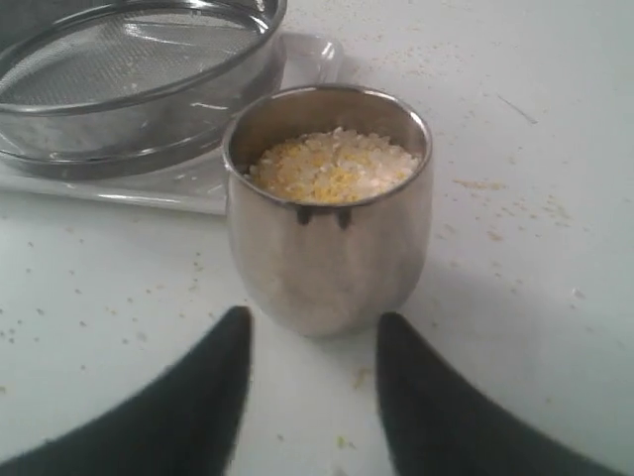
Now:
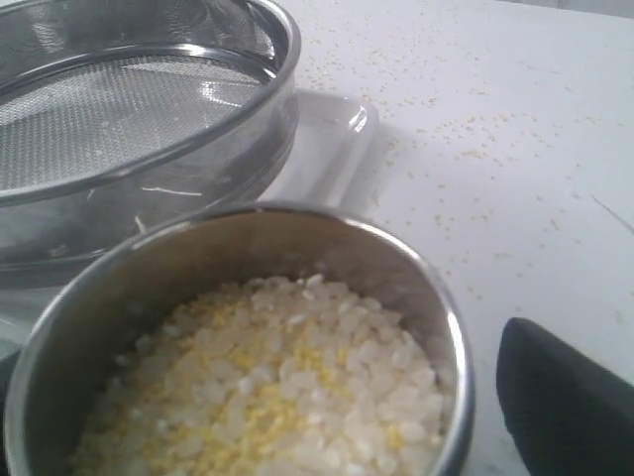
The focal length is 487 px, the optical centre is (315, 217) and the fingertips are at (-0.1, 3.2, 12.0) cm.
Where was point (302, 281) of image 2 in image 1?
[330, 132]
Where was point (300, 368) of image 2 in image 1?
[347, 161]
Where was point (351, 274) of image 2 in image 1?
[357, 124]
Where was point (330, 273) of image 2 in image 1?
[344, 126]
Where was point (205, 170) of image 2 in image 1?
[233, 87]
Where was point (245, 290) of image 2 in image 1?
[299, 140]
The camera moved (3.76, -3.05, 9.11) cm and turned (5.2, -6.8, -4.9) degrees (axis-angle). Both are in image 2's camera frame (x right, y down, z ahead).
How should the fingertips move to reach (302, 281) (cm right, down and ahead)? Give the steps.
Match in image 1: (330, 132)
Lens distortion: small
With the camera's turn undone = (330, 132) rotated by (-5.2, 6.8, 4.9) degrees = (393, 180)
Shift in y = 180 - 281 = -101 px
Pixels from centre = 180 - 217 = -37 px
Depth = (focal length × move down - pixels from centre × move ahead) / shift = (487 × (-3.05) - (-37) × 9.11) / (-101) = (-1485.35 - (-337.07)) / (-101) = -1148.28 / (-101) = 11.4 cm
Right of the camera = (x - centre x) × depth / focal length = (302 - 315) × 11.4 / 487 = -0.3 cm
Down from the camera = (y - centre y) × depth / focal length = (281 - 217) × 11.4 / 487 = 1.5 cm
Offset = (right, down, depth) - fingertips = (-0.3, 1.5, 11.4) - (-0.1, 3.2, 12.0) = (-0.2, -1.7, -0.6) cm
Between the fingers? no
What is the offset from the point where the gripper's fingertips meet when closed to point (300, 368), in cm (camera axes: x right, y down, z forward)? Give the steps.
Match in image 1: (347, 161)
Lens distortion: small
With the camera's turn undone = (347, 161) rotated by (-5.2, 6.8, 4.9) degrees = (408, 210)
Shift in y = 210 - 368 = -158 px
Pixels from centre = 210 - 217 = -7 px
Depth = (focal length × move down - pixels from centre × move ahead) / shift = (487 × (-3.05) - (-7) × 9.11) / (-158) = (-1485.35 - (-63.77)) / (-158) = -1421.58 / (-158) = 9.0 cm
Right of the camera = (x - centre x) × depth / focal length = (300 - 315) × 9.0 / 487 = -0.3 cm
Down from the camera = (y - centre y) × depth / focal length = (368 - 217) × 9.0 / 487 = 2.8 cm
Offset = (right, down, depth) - fingertips = (-0.3, 2.8, 9.0) - (-0.1, 3.2, 12.0) = (-0.2, -0.4, -3.0) cm
Between the fingers? maybe
